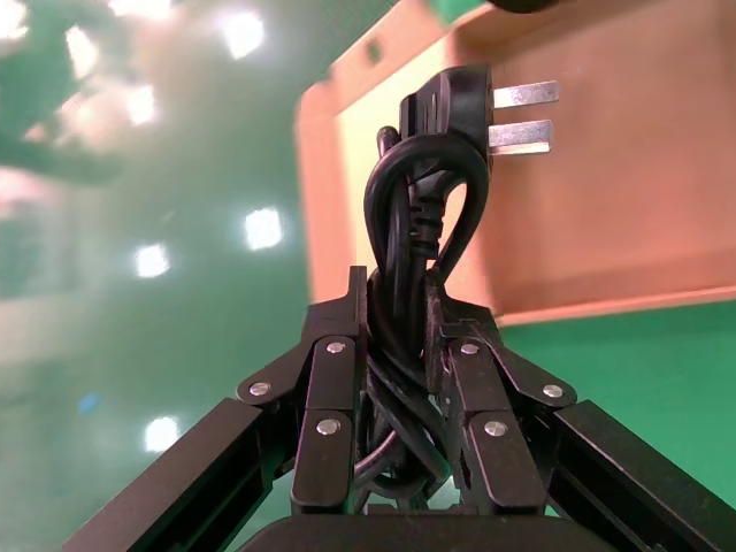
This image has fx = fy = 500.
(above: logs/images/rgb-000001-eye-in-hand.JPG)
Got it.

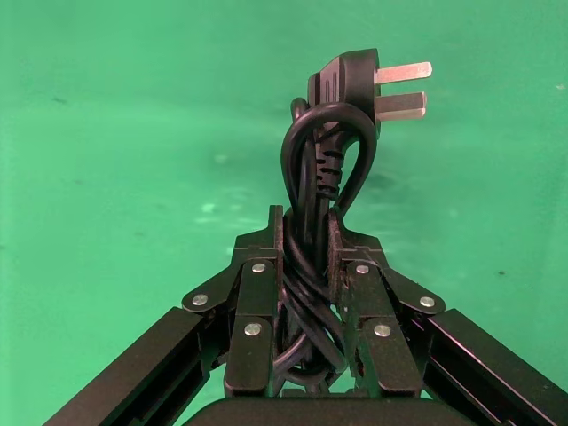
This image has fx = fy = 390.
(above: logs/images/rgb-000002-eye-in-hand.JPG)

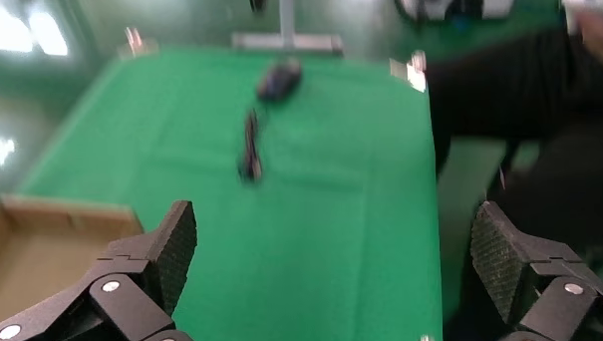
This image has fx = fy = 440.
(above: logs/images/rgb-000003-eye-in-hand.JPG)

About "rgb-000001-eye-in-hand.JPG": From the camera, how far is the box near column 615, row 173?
About 14 inches.
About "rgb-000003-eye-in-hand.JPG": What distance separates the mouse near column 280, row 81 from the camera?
About 29 inches.
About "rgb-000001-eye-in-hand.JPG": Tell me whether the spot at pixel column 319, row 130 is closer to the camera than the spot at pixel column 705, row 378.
No.
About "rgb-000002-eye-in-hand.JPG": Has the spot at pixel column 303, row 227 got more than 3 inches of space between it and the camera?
Yes.
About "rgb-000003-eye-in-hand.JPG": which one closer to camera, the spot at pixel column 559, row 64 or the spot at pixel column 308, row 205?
The spot at pixel column 308, row 205.
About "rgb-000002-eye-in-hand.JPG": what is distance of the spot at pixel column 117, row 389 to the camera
About 3 inches.
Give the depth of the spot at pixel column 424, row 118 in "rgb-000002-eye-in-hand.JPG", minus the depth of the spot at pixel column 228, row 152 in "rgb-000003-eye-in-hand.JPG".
-17 inches.
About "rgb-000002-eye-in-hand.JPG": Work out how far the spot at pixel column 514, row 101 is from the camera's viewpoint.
About 8 inches.
